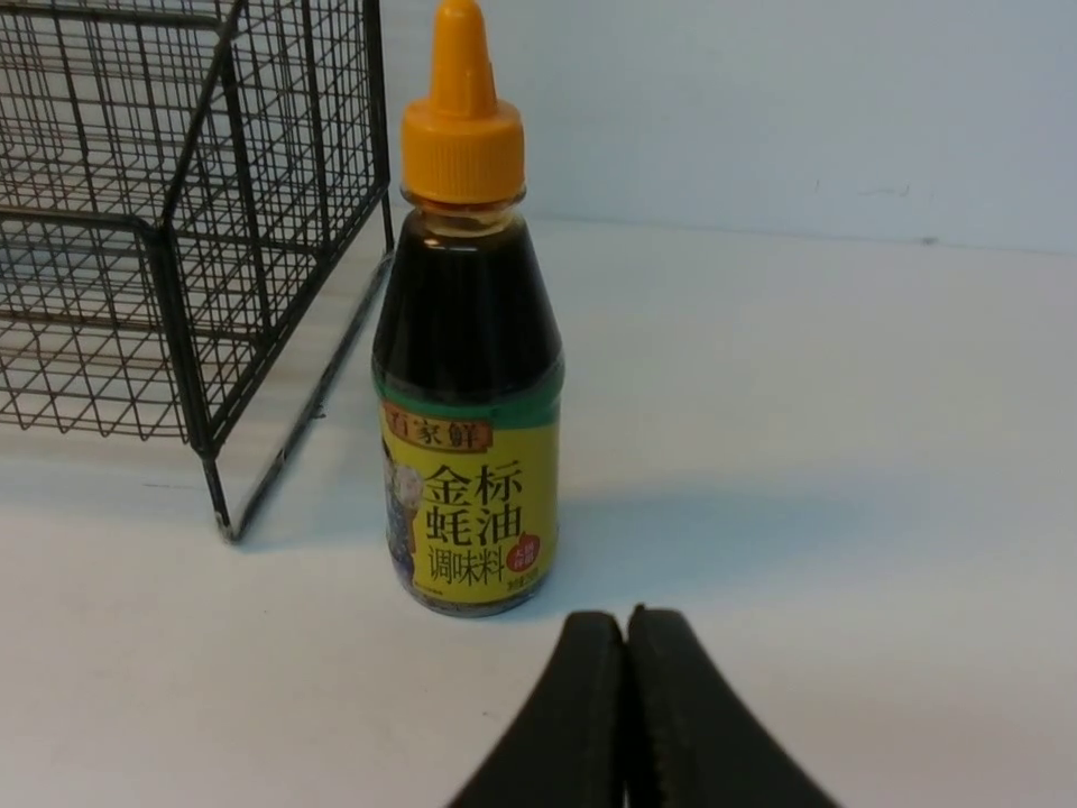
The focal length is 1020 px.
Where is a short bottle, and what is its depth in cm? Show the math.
Location: (468, 392)
Edge pixels: (383, 308), (551, 308)
Apparent size = 551 − 383 = 168 px
True size ≈ 5.0 cm
Depth = focal length × true size / apparent size = 1020 × 5.0 / 168 = 30.4 cm
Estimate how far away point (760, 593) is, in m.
0.382
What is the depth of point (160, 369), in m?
0.467
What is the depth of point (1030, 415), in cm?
47.0
